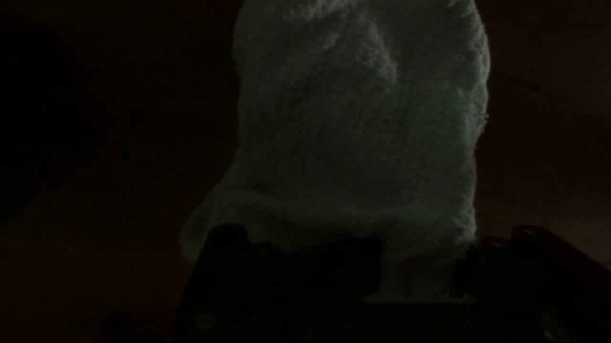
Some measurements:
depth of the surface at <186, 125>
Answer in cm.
17.1
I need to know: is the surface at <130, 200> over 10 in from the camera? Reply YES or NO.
NO.
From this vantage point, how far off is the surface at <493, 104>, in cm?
20.2
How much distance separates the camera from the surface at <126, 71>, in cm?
15.7
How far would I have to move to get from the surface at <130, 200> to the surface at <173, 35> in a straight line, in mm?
87
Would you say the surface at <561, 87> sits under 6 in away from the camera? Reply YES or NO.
NO.
